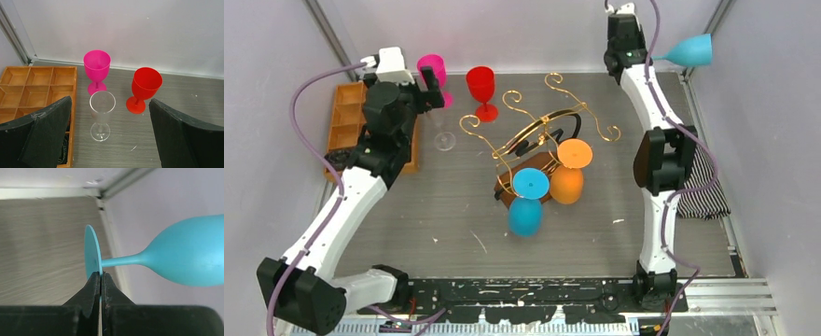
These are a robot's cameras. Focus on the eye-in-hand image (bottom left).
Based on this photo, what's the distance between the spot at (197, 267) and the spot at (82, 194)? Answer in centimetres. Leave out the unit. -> 32.9
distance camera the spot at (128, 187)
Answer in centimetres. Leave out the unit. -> 42.7
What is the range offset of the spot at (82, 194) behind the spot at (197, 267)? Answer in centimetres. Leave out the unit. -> 25.3
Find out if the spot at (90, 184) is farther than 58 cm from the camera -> No
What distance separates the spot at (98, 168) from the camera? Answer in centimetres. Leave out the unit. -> 35.6
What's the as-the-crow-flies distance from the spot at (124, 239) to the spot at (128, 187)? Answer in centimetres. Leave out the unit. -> 12.7
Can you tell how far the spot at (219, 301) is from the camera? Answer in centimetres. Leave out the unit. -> 33.1
